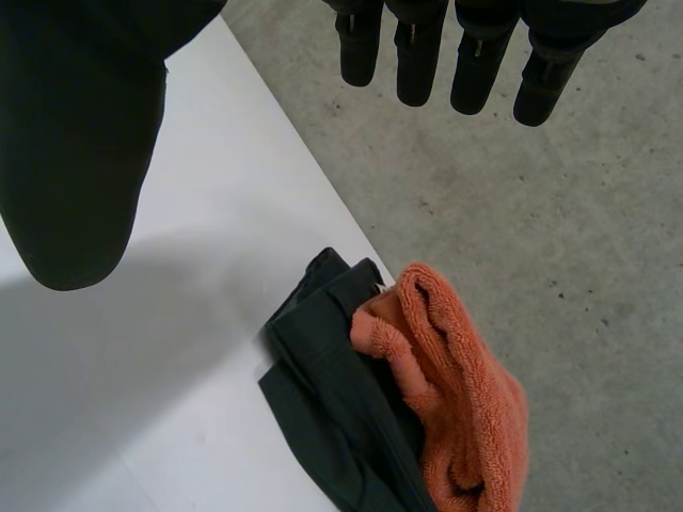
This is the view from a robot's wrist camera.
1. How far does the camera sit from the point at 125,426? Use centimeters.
About 18.6 centimeters.
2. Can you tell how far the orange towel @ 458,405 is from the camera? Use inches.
About 10.9 inches.
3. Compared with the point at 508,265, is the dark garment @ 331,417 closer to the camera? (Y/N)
Y.
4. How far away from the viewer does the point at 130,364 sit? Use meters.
About 0.204 meters.
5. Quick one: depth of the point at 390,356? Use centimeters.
About 27.8 centimeters.
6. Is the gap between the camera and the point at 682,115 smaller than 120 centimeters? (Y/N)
Y.
